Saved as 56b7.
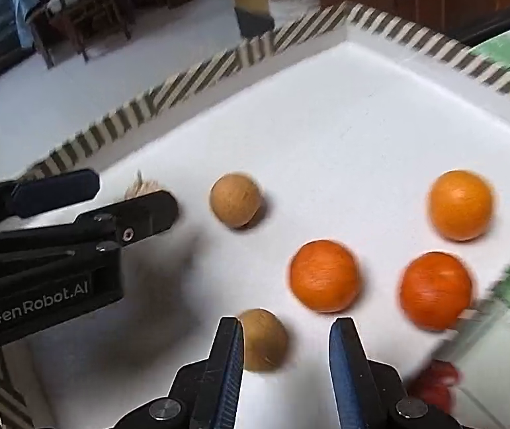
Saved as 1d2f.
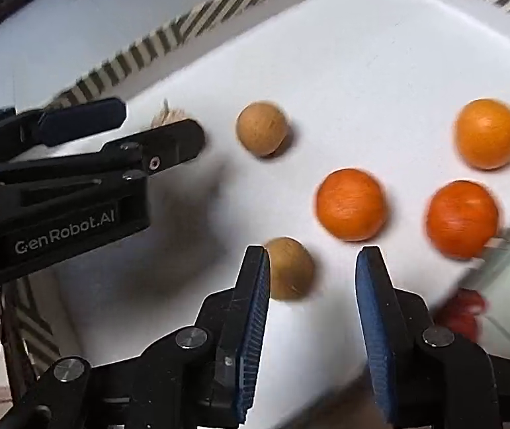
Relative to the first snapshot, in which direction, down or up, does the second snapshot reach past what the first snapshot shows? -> down
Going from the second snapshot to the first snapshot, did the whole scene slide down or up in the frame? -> down
